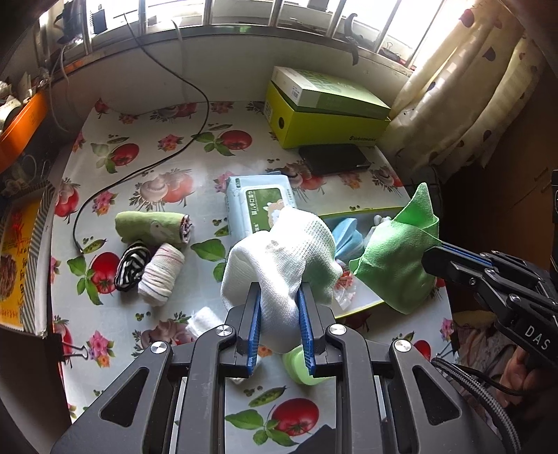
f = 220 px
[INFO] distance camera to the white sock located at (279, 258): 112 millimetres
[INFO] the wipes pack located at (258, 203) distance to camera: 276 millimetres
[INFO] closest to lens, the surface at (330, 382) or the worktop located at (146, 196): The surface at (330, 382)
[INFO] the surface at (334, 216) z distance from camera: 334 millimetres
[INFO] the surface at (219, 203) camera depth: 339 millimetres
[INFO] distance camera to the surface at (338, 287): 280 millimetres
[INFO] the wipes pack located at (258, 203) to the worktop located at (146, 196) straight line: 207 millimetres
[INFO] straight-line distance the white sock located at (279, 258) to the surface at (219, 203): 255 millimetres
